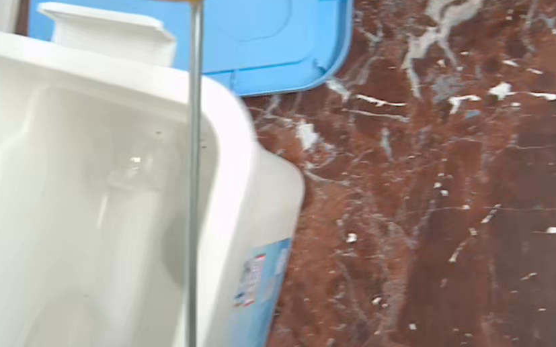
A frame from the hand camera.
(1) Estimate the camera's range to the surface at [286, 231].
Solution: 318 mm
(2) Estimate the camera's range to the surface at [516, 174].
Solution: 309 mm
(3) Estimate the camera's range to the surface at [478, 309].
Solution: 311 mm
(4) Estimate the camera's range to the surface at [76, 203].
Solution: 388 mm
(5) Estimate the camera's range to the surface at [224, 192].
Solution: 183 mm
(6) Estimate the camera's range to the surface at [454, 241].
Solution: 317 mm
